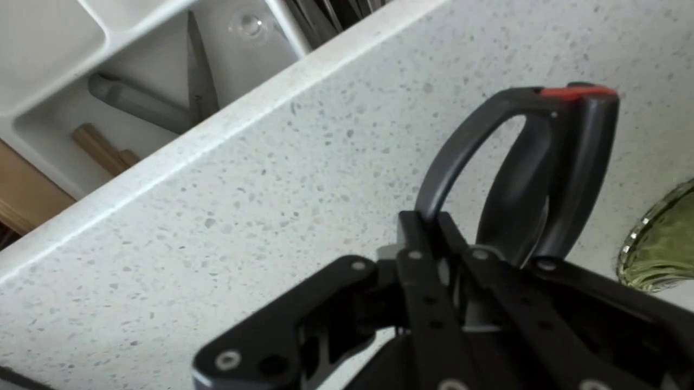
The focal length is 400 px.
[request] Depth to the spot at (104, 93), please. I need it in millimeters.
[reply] 268 millimeters from the camera.
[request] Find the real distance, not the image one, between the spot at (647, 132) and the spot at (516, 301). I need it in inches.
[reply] Around 7.8 inches, point to point.
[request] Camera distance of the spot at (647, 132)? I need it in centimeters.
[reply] That's 23.0 centimeters.
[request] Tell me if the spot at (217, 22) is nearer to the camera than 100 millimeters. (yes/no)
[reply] no
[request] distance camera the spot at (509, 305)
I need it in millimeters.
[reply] Somewhere near 95 millimeters.
